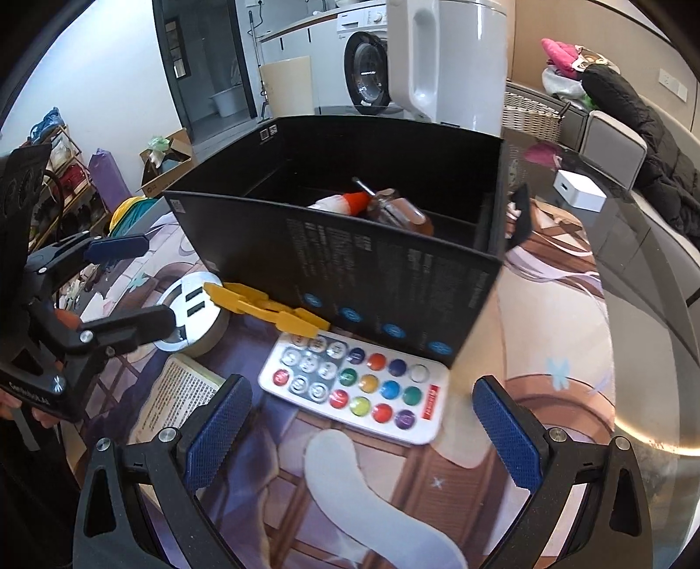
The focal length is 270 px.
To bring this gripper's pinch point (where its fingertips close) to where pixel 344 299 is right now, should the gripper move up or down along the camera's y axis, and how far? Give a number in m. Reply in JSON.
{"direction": "up", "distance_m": 0.038}

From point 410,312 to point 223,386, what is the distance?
8.0 centimetres

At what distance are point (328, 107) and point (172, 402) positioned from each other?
0.574 meters

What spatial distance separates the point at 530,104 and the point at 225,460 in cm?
125.5

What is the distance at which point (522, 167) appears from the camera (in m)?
0.258

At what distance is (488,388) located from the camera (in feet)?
0.315

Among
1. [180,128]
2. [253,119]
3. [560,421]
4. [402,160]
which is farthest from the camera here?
[253,119]

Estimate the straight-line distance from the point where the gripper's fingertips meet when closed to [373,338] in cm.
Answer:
2.0

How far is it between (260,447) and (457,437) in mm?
89

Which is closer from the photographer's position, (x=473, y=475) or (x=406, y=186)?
(x=473, y=475)

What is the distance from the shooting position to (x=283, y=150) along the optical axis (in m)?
0.189

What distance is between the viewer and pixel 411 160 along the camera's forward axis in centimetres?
16.3

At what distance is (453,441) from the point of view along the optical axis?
102mm

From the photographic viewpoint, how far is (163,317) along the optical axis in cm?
10.3

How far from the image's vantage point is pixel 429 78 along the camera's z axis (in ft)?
0.734

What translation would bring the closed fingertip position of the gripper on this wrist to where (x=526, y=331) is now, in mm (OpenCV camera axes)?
(91, -21, 2)

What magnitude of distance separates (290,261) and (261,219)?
22mm

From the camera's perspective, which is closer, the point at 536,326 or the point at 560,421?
the point at 560,421

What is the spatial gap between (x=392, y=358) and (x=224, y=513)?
113mm

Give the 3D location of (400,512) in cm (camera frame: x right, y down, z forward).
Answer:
(1.5, 8.7, 8.6)

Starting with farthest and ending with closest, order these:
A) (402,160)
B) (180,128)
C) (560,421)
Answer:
(180,128)
(402,160)
(560,421)

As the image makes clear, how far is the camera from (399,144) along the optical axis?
0.156m

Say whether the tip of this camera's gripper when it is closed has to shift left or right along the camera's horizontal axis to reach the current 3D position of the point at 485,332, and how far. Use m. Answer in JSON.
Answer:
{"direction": "right", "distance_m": 0.065}

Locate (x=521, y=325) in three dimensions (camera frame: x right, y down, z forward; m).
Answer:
(0.089, 0.013, 0.133)

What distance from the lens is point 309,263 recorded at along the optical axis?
10.5cm

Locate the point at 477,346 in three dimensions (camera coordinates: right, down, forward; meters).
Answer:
(0.059, 0.022, 0.129)
